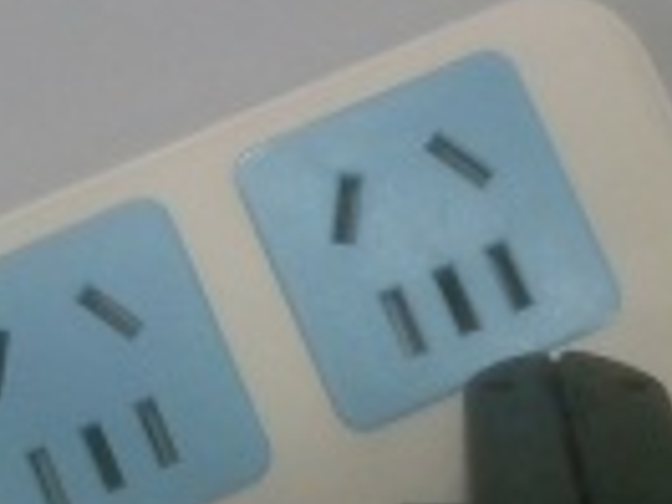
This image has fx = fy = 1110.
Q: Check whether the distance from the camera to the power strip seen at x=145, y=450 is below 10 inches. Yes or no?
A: Yes.
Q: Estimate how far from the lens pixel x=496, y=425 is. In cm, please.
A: 8.8 centimeters.
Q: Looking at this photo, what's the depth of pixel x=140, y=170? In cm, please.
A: 12.8 centimeters.
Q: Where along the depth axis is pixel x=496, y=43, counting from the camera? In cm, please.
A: 12.8 centimeters.
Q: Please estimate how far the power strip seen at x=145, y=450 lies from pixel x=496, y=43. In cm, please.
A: 6.0 centimeters.
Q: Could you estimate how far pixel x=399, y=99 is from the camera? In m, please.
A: 0.126 meters.
